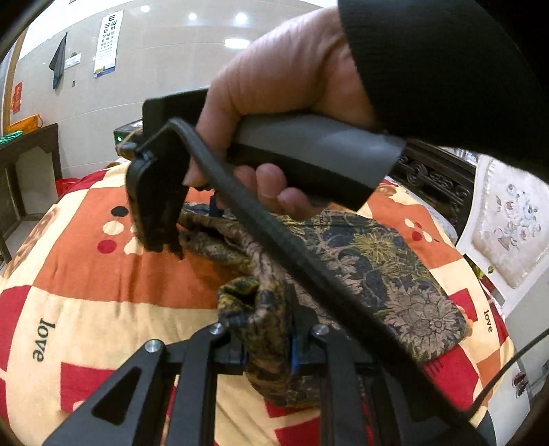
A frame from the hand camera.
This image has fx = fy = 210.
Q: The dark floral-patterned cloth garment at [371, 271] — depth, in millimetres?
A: 283
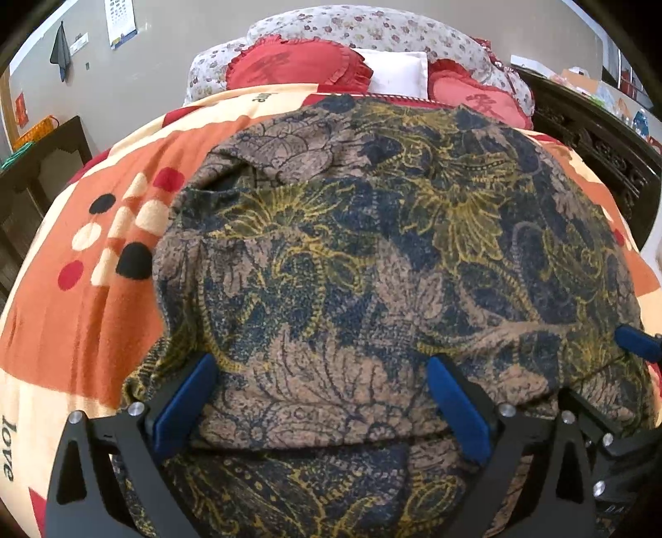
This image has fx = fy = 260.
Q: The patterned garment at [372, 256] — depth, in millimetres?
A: 123
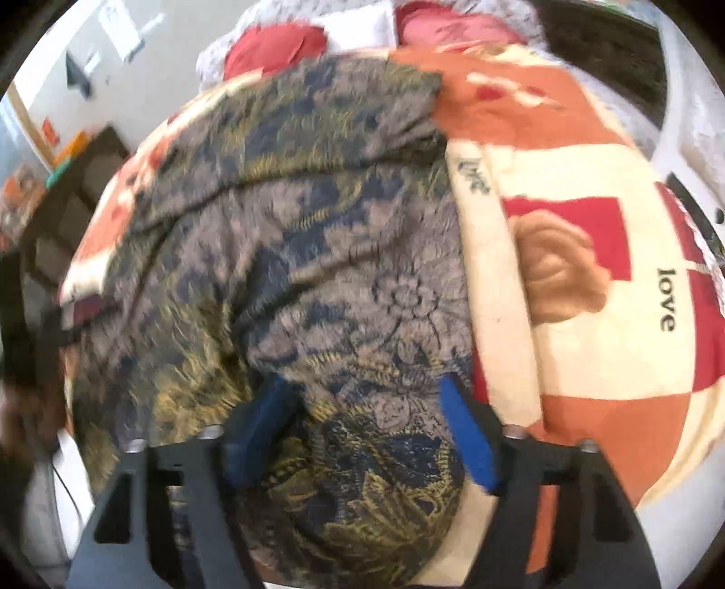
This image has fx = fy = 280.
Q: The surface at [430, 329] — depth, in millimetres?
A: 134
